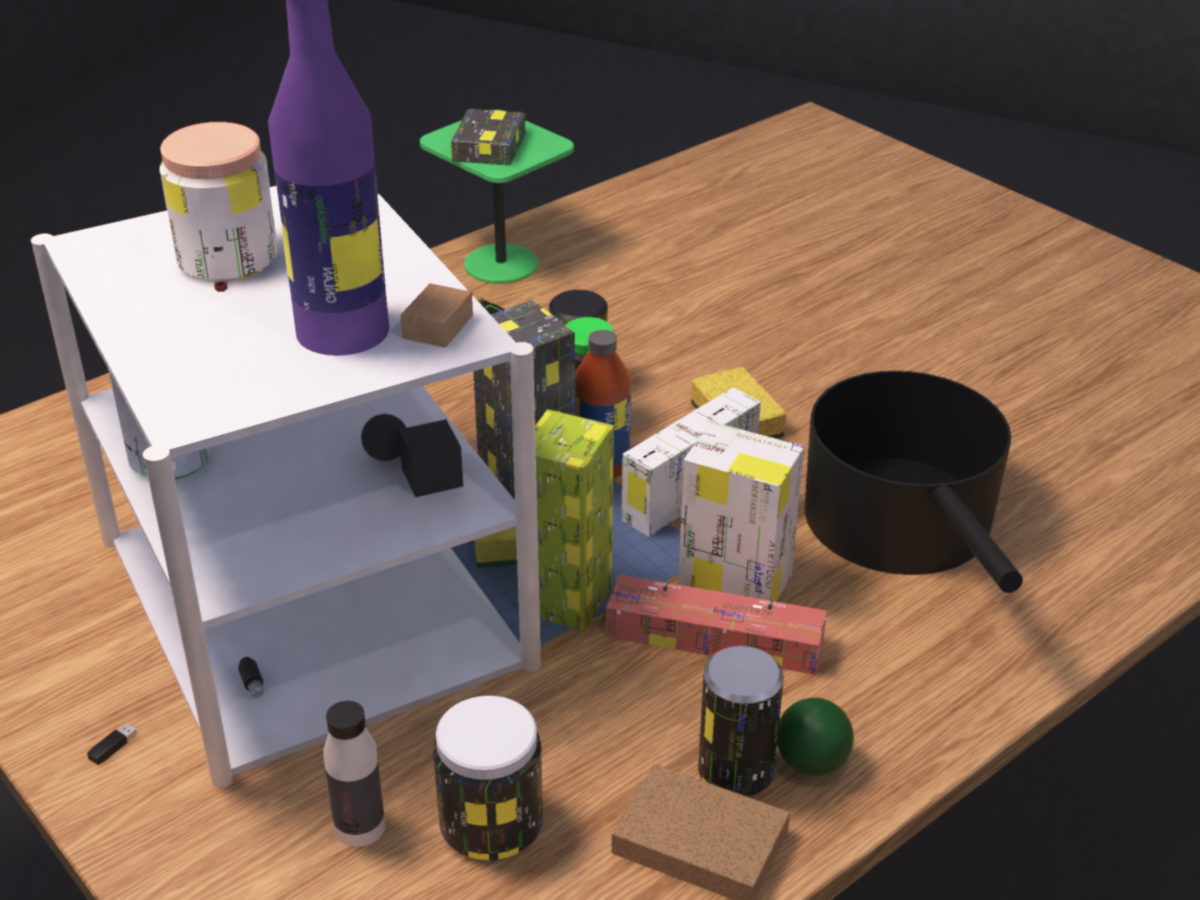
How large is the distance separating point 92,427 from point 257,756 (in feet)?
1.165

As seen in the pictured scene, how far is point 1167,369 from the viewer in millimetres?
1891

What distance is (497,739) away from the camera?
4.128 feet

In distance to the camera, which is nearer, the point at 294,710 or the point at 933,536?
the point at 294,710

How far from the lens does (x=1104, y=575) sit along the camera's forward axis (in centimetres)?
159.0

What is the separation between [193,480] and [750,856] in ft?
1.920

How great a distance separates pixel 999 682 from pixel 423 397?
0.603 meters

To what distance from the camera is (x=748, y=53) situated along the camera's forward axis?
14.284 feet

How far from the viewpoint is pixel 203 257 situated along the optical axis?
133.9 cm

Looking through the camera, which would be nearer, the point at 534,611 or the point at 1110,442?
the point at 534,611

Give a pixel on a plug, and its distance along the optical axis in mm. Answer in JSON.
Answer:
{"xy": [251, 676], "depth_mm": 1434}

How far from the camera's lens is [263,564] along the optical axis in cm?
132.3

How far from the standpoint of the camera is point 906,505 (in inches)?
60.42

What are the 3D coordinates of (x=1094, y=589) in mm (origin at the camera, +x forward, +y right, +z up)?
(1573, 490, -138)

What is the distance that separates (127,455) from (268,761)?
299mm

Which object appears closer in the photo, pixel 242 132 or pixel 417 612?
pixel 242 132

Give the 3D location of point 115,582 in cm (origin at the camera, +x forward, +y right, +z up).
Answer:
(157.5, -48.1, -13.1)

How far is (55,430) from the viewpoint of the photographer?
70.16 inches
